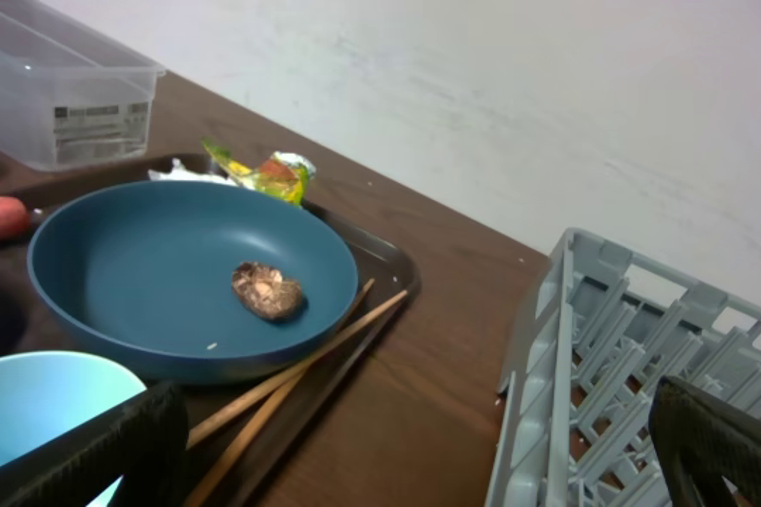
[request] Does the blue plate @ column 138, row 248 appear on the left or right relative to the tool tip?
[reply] Left.
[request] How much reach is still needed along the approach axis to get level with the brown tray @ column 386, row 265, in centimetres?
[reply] 34.5 centimetres.
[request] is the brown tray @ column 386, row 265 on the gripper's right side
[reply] No.
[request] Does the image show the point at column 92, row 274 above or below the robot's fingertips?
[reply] Above.
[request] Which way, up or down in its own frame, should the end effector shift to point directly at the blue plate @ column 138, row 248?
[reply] Down.
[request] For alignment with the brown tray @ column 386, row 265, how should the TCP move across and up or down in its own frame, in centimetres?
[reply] 3.5 centimetres left, then 13.5 centimetres down.
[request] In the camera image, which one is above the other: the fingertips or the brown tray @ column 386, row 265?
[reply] The brown tray @ column 386, row 265.
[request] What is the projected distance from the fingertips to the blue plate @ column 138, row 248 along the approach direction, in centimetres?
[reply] 24.2 centimetres.
